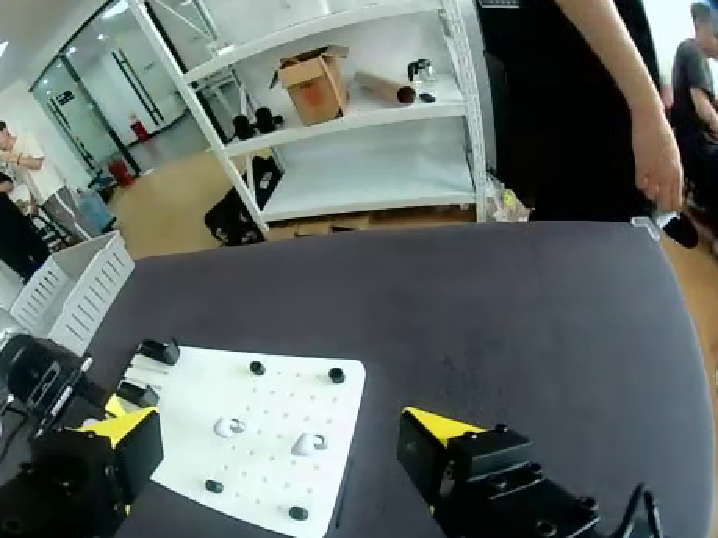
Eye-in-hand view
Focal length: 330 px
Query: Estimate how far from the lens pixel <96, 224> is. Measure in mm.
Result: The camera is 2241 mm from pixel <96, 224>.
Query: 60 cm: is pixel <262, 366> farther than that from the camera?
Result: No
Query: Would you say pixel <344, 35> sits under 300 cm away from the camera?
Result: Yes
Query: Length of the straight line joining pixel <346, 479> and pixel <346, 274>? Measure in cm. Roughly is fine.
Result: About 22 cm, straight-line.
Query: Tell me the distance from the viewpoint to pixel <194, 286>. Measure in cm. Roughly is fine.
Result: The depth is 43 cm.
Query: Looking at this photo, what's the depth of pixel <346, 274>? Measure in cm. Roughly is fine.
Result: 37 cm, roughly.
